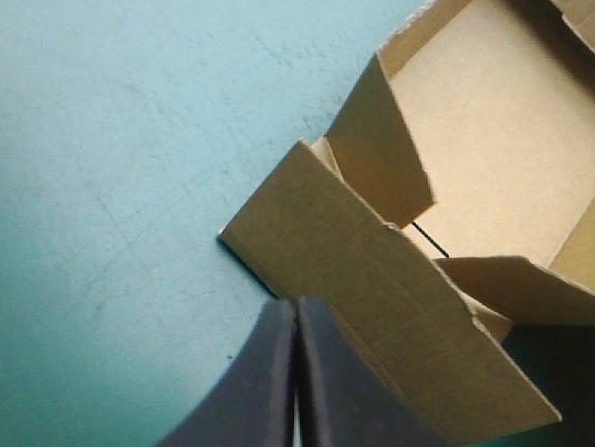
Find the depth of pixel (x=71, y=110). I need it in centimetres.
Somewhere near 33.8 centimetres.

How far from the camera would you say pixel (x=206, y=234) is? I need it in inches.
13.3 inches from the camera.

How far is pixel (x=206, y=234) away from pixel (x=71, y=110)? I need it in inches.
Just about 4.6 inches.

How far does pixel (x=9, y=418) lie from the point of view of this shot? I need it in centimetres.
The camera is 28.0 centimetres from pixel (x=9, y=418).

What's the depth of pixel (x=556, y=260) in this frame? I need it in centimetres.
The camera is 41.0 centimetres from pixel (x=556, y=260).

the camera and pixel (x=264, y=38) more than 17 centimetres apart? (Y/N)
Y

